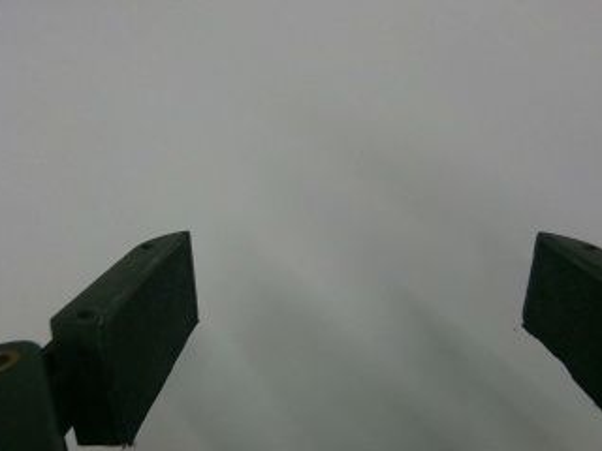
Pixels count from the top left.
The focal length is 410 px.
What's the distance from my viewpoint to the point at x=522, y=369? 12.1 centimeters from the camera.
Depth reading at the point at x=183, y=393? Looks like 11.5 centimeters.
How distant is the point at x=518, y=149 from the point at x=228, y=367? It's about 14.3 centimeters.
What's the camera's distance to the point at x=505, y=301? Approximately 13.1 centimeters.
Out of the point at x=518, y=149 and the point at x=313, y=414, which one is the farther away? The point at x=518, y=149 is deeper.
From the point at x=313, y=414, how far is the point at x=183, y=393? Looks like 3.6 centimeters.
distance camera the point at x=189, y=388 11.5 centimeters, roughly.
